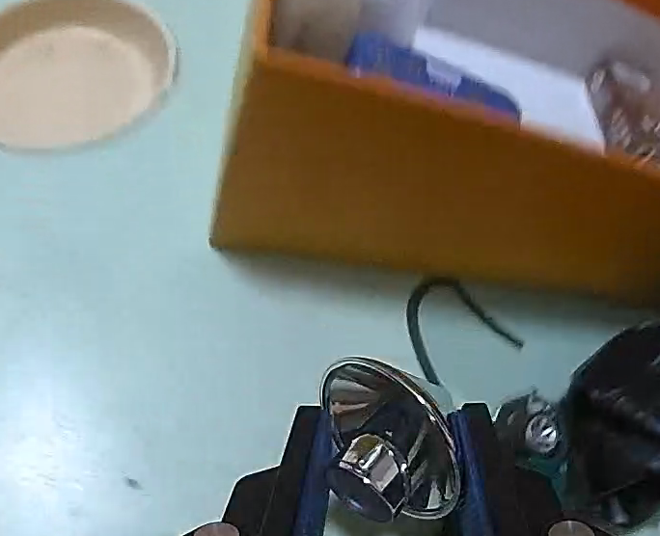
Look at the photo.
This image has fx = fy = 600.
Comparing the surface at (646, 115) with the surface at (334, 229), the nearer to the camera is the surface at (334, 229).
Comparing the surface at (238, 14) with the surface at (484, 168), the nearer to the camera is the surface at (484, 168).
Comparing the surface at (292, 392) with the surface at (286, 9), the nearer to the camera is the surface at (292, 392).
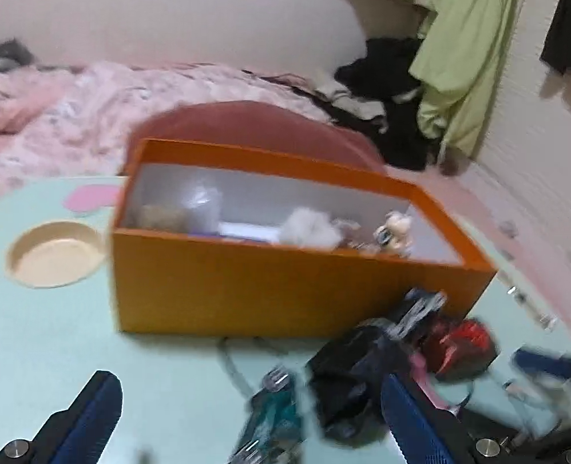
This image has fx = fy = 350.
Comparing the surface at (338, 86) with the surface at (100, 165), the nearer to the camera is the surface at (100, 165).
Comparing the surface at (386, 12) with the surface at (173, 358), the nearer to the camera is the surface at (173, 358).
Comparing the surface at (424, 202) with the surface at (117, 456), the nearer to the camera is the surface at (117, 456).
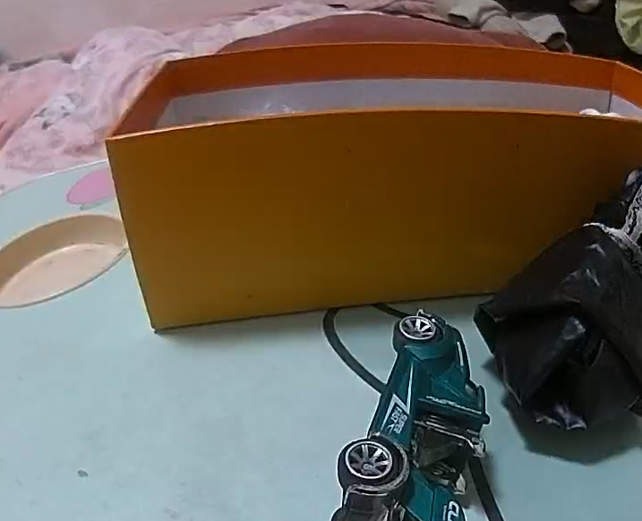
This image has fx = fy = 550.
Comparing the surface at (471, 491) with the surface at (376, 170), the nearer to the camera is the surface at (471, 491).
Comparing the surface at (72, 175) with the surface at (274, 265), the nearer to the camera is the surface at (274, 265).
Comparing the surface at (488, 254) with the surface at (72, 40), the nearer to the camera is the surface at (488, 254).
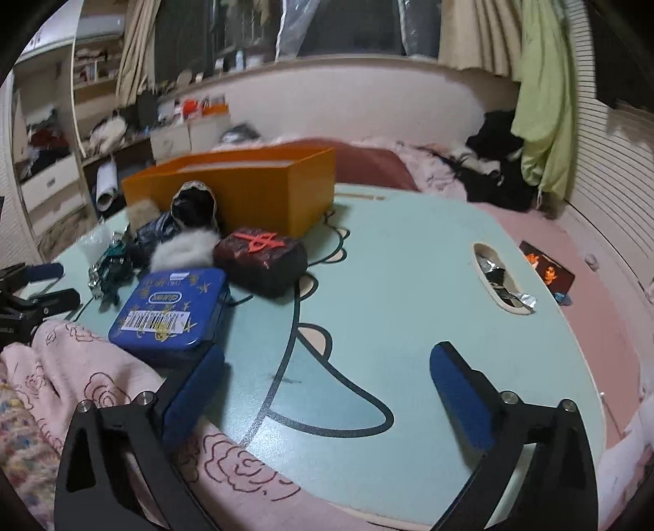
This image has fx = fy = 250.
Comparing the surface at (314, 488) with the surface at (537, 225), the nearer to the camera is the surface at (314, 488).
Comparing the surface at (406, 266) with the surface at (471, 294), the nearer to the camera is the surface at (471, 294).
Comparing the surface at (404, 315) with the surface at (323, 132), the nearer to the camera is the surface at (404, 315).
